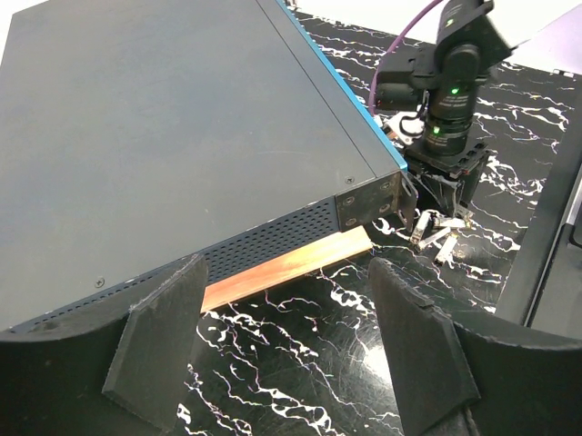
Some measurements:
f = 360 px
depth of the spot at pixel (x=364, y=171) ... 20.7 centimeters
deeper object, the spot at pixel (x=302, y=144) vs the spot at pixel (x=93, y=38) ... the spot at pixel (x=93, y=38)
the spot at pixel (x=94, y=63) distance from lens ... 33.5 centimeters
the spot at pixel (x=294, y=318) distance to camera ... 50.6 centimeters
